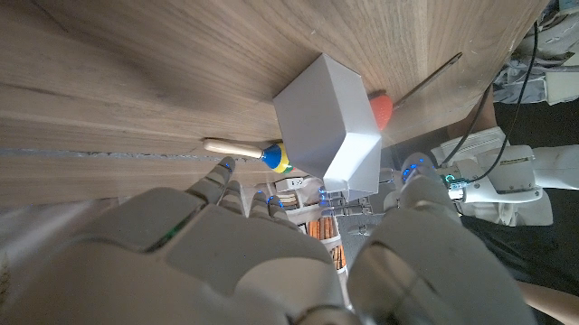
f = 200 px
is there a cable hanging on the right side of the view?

yes, a dark cable hangs down on the right.

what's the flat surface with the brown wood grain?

a wooden tabletop

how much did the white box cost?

i can't tell what it cost from a photo.

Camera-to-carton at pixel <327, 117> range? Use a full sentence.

By my estimate, the carton at pixel <327, 117> is 18.5 centimeters from the camera.

